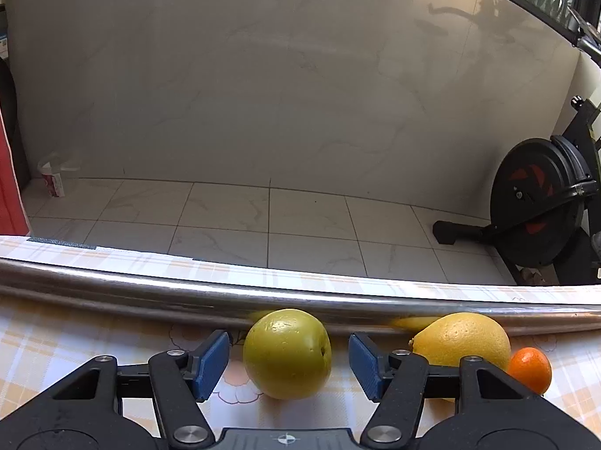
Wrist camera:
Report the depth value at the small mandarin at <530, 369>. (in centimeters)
Estimated at 16.6 centimeters.

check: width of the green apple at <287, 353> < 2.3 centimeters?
No

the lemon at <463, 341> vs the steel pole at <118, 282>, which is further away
The more distant is the steel pole.

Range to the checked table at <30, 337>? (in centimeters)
Somewhere near 16.4 centimeters.

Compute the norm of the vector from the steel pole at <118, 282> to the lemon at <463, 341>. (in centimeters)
approx 20.3 centimeters

